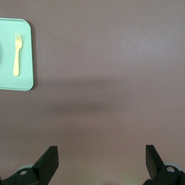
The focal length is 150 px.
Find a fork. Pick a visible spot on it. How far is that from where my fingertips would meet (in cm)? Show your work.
Where the fingertips would meet: at (102, 147), depth: about 16.4 cm
Fork: at (17, 54), depth: about 56.8 cm
Ahead = object depth - fingertip depth = 56.8 - 16.4 = 40.4 cm
Right of the fingertips: about -35.4 cm
Down from the fingertips: about -21.0 cm
Straight-line distance = sqrt(ahead^2 + right^2 + down^2) = sqrt(40.4^2 + (-35.4)^2 + (-21.0)^2) = 57.7 cm
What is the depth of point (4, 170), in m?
0.693
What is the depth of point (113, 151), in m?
0.639
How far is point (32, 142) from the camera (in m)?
0.652
